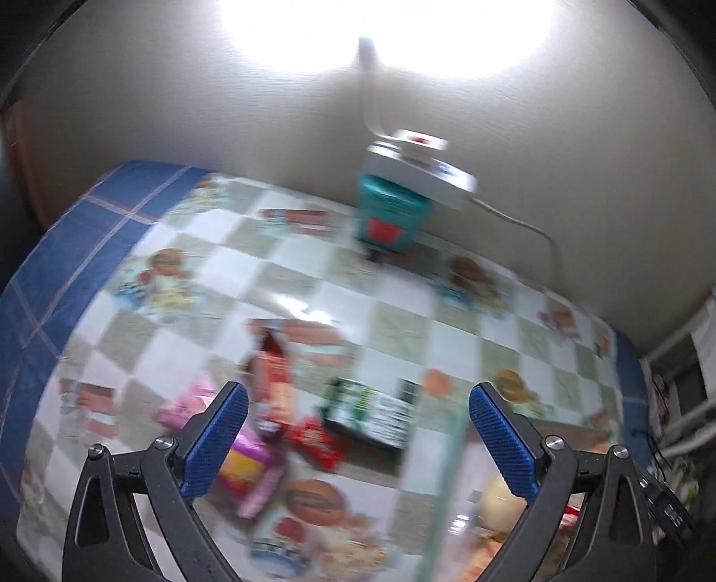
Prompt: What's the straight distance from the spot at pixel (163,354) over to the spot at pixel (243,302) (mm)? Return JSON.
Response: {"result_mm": 97}

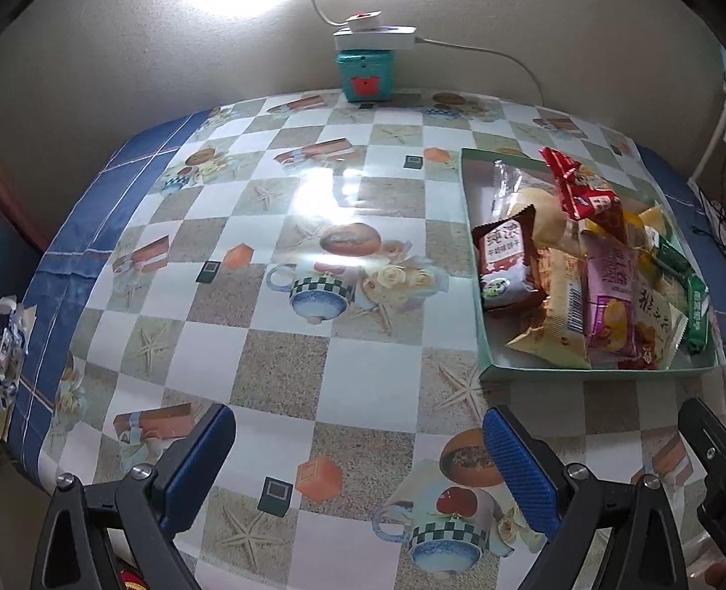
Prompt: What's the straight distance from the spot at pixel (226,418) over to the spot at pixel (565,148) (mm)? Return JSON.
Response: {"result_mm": 486}

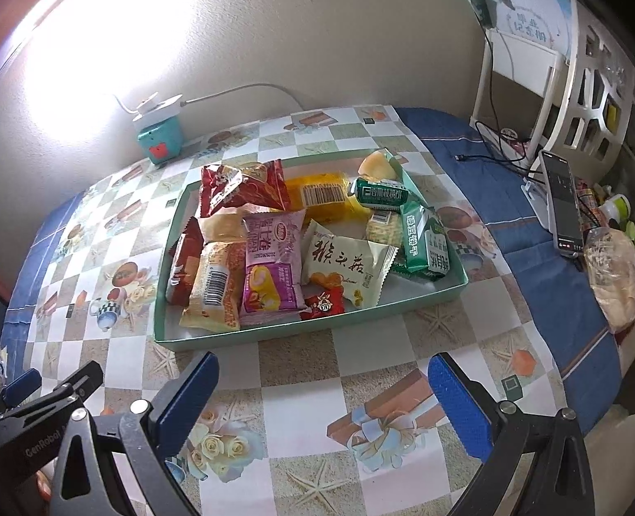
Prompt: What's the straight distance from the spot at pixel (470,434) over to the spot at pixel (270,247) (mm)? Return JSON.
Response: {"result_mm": 184}

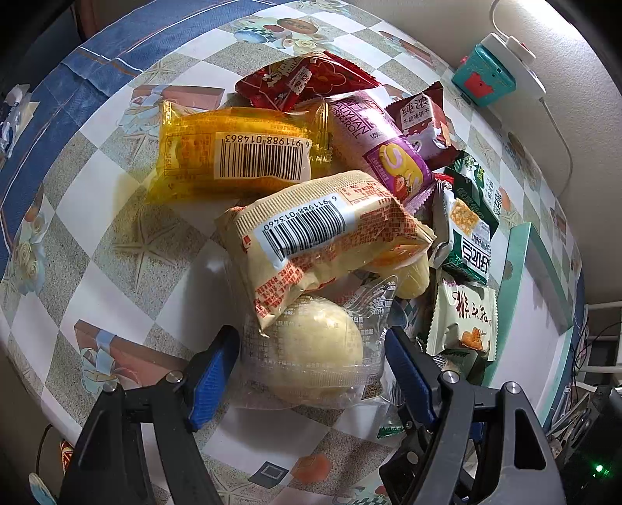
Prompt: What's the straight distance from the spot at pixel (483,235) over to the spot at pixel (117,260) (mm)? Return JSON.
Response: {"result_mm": 260}

